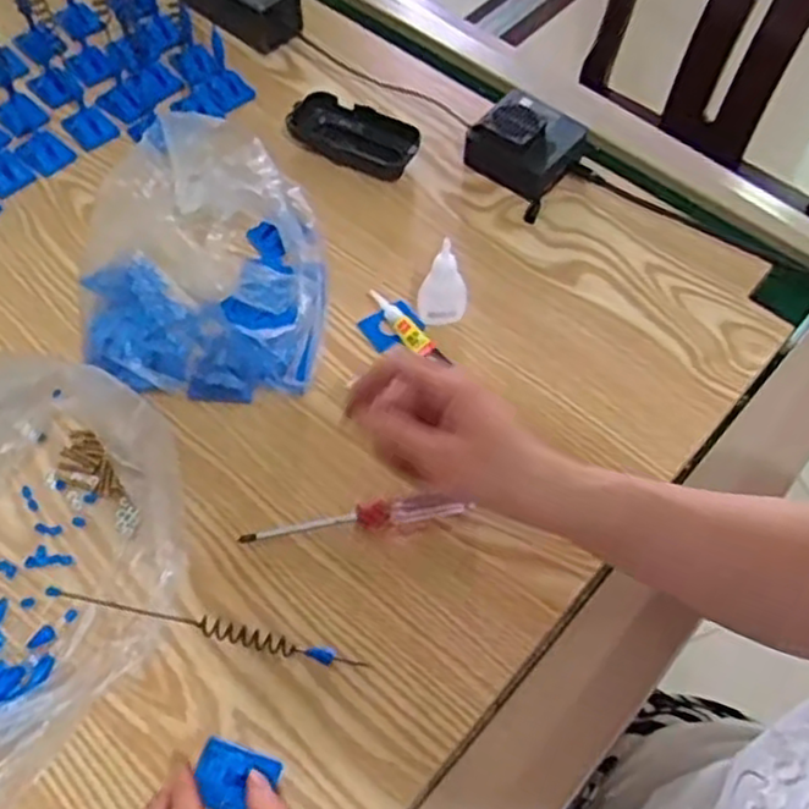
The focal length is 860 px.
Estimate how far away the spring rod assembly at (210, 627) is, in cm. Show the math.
Edges: (52, 588), (350, 666)
True span ≈ 18.1 cm
Span in pixels = √((350 - 52)² + (666 - 588)²) = 308 px
Distance from the camera = focal length · true span / span in pixels = 860 · 18.1 / 308 = 50.5 cm
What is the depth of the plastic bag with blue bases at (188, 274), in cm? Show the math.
Edges: (205, 115), (205, 402)
True span ≈ 20.5 cm
Span in pixels = 402 - 115 = 287 px
Distance from the camera = focal length · true span / span in pixels = 860 · 20.5 / 287 = 61.4 cm
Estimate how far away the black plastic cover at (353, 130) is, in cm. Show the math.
Edges: (290, 110), (411, 159)
True span ≈ 10.9 cm
Span in pixels = √((411 - 290)² + (159 - 110)²) = 131 px
Distance from the camera = focal length · true span / span in pixels = 860 · 10.9 / 131 = 71.6 cm
